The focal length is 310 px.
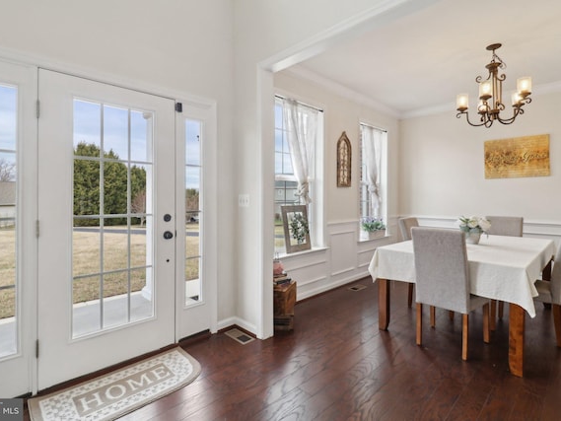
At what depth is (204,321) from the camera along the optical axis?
111 inches

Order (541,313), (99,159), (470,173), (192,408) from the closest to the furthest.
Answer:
(192,408) < (99,159) < (541,313) < (470,173)

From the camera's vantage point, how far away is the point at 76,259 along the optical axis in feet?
6.88

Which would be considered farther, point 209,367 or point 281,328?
point 281,328

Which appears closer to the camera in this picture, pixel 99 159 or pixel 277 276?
pixel 99 159

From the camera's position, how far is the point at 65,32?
199 cm

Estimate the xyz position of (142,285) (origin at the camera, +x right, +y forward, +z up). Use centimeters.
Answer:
(-111, 243, -60)

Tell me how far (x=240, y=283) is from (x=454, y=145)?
431 centimetres

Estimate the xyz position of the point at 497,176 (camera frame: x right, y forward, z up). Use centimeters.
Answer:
(329, 480, 51)

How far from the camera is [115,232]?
227 centimetres

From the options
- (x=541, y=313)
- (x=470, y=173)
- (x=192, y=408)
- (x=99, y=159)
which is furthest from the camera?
(x=470, y=173)

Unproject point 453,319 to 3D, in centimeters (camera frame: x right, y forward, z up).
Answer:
(177, 324, -113)

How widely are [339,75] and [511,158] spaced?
290 cm

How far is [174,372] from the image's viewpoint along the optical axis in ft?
7.25

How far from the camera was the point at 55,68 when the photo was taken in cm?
195

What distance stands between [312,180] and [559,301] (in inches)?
105

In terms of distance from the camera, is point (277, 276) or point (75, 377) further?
point (277, 276)

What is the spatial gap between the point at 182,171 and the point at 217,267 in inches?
37.4

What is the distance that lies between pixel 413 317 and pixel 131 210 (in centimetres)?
297

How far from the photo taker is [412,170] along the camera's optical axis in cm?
569

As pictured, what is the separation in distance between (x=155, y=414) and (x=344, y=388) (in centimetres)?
119

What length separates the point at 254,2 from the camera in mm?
2799

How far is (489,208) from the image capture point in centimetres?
489
